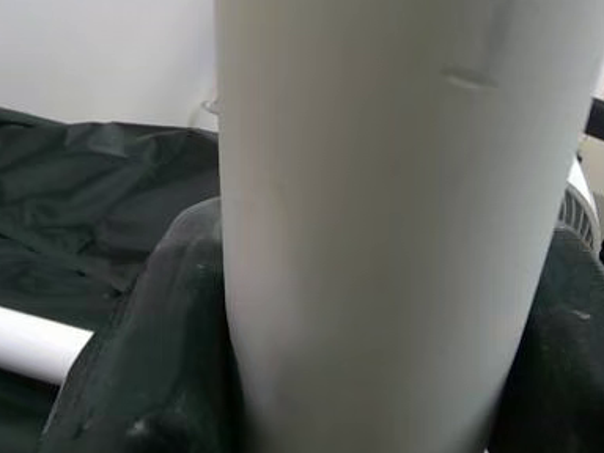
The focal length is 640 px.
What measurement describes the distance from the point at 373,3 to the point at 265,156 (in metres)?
0.016

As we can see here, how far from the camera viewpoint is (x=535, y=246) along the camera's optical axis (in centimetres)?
5.8

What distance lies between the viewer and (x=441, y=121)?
2.08 inches

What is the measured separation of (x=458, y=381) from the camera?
0.202 feet

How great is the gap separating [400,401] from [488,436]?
16 mm

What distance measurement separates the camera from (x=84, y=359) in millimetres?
62

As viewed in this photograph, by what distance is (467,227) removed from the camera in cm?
5.4

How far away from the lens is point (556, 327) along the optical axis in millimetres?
62

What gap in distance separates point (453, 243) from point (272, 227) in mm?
15

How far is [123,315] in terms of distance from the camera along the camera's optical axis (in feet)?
0.210

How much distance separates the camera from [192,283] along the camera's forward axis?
66mm

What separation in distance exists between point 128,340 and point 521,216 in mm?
37

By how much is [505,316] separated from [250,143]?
29 millimetres

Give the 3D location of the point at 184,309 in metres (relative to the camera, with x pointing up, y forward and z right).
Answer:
(-0.008, 0.063, -0.011)

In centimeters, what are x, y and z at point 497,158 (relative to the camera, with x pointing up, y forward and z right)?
(0.6, 5.3, 1.6)

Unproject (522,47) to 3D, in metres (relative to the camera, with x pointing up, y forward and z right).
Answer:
(0.015, 0.054, 0.019)

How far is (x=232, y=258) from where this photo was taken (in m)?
0.061
